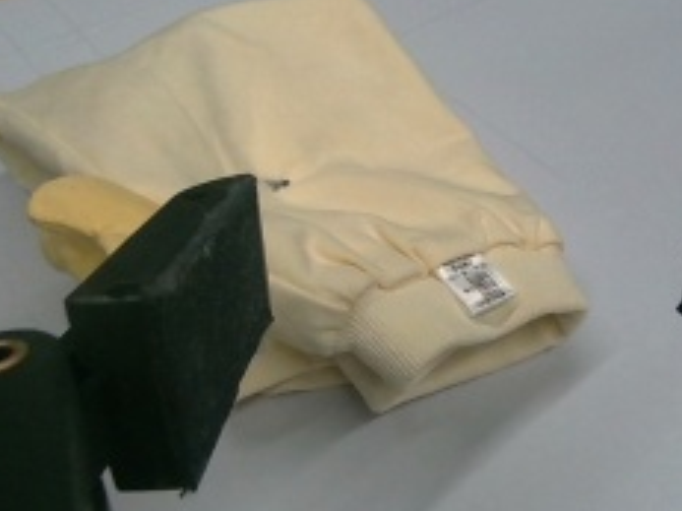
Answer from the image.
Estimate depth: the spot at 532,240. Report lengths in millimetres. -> Approximately 220 millimetres.
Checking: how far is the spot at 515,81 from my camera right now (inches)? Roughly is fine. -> It's roughly 13 inches from the lens.
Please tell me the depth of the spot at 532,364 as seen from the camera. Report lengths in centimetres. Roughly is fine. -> Depth: 23 centimetres.
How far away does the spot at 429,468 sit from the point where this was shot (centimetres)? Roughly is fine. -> I'd estimate 20 centimetres.
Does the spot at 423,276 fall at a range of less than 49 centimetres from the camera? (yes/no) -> yes
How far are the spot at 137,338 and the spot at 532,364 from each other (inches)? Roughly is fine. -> The distance is about 7 inches.
